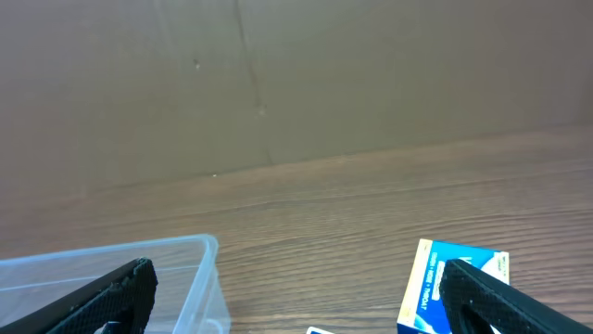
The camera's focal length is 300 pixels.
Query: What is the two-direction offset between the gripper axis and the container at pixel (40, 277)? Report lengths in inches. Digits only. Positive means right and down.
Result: (-10.4, 6.4)
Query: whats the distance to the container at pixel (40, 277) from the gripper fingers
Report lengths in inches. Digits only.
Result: 13.8
